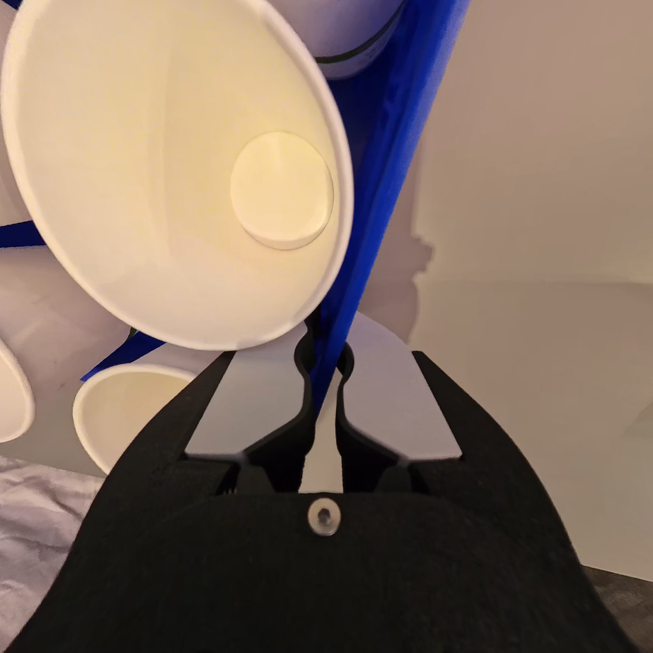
Of the smaller cup at pixel <116, 406> and the dark floor strip at pixel <629, 593>, the one farther from the camera is the dark floor strip.
The range from the camera to the crumpled white cloth at pixel <35, 512> is 35.8 cm.
The camera depth at the largest cup at pixel <159, 159> is 10.4 cm.
Out of the surface at <118, 440> and the tilted blue bin at pixel <388, 177>, the one further from the camera is the surface at <118, 440>.
The camera sees the surface at <547, 207> at a depth of 15.3 cm.
